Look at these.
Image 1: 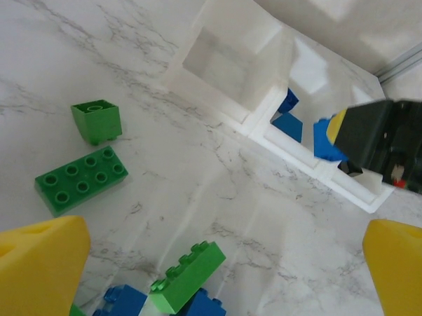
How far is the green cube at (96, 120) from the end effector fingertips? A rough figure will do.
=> 192 millimetres
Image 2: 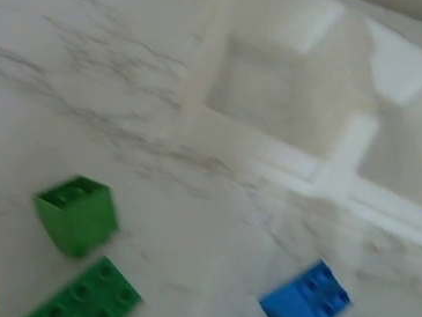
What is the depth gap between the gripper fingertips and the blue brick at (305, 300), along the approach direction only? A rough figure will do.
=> 113 millimetres
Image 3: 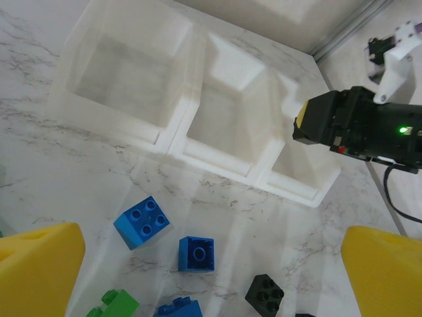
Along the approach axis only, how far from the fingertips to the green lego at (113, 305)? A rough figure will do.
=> 44 millimetres
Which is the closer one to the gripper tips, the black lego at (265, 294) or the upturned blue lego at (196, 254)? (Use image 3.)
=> the upturned blue lego
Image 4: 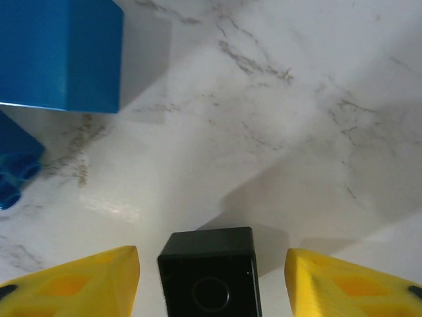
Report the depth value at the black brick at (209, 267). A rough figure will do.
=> 84 millimetres
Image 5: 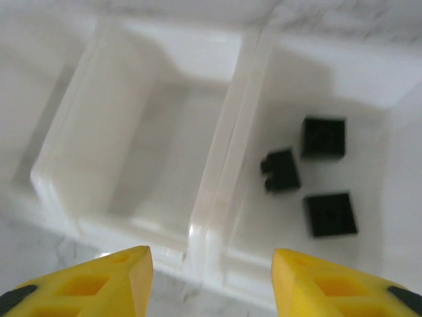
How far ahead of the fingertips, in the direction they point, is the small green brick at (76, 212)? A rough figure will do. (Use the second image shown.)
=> 117 millimetres
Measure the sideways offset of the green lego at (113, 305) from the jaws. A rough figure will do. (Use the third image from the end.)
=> left by 75 millimetres
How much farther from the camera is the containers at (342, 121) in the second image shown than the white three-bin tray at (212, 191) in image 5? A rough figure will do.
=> 164 millimetres
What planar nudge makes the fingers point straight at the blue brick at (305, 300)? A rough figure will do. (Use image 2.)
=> right by 50 millimetres and down by 133 millimetres
